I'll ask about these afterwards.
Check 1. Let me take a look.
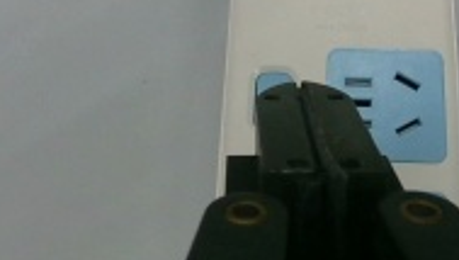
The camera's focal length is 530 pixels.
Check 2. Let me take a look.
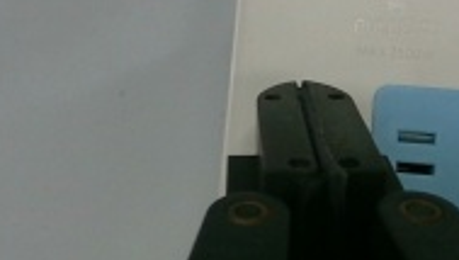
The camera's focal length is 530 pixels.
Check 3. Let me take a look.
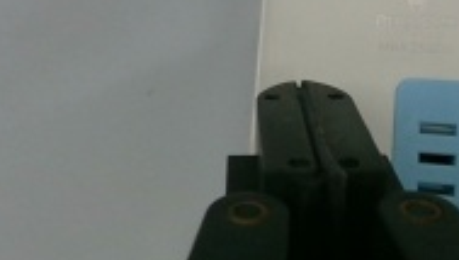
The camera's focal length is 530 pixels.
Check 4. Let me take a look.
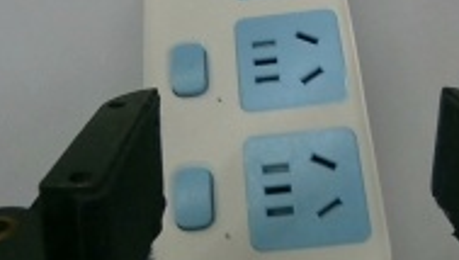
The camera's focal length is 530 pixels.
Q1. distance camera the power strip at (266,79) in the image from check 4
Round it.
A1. Roughly 17cm.

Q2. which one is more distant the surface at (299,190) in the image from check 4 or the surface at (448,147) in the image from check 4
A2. It would be the surface at (299,190) in the image from check 4.

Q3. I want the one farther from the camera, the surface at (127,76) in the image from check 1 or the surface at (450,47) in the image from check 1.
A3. Probably the surface at (127,76) in the image from check 1.

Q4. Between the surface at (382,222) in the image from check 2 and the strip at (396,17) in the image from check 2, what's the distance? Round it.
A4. Estimated: 6cm.

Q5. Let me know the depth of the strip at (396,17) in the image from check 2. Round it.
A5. Maybe 11cm.

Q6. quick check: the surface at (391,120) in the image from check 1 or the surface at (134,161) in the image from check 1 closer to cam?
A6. Looks like the surface at (391,120) in the image from check 1.

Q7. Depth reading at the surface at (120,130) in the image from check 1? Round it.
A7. The camera is 20cm from the surface at (120,130) in the image from check 1.

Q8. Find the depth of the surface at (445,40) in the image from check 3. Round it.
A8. Depth: 11cm.

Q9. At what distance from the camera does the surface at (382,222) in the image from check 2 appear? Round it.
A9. 7cm or so.

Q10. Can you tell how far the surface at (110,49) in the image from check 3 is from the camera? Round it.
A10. 16cm.

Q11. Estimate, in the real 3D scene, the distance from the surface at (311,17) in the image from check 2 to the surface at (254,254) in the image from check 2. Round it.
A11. I'd say 7cm.

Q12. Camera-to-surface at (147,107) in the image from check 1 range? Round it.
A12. Close to 20cm.

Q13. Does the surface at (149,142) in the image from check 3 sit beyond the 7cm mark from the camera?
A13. yes

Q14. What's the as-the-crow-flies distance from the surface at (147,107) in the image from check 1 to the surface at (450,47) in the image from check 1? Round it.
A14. Roughly 11cm.

